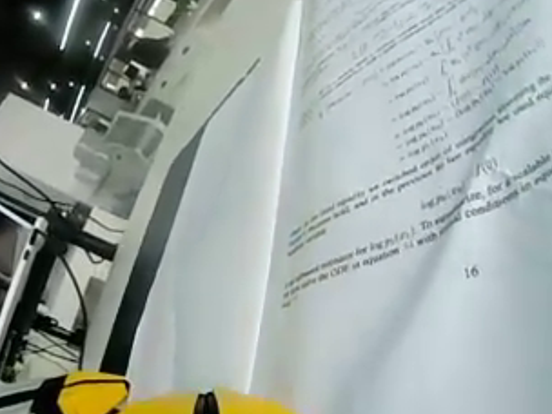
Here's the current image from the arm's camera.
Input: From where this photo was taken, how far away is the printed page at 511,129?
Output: Looks like 8 centimetres.
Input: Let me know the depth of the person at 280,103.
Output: This photo doesn't show any person.
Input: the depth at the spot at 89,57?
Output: The spot at 89,57 sits about 453 centimetres away.
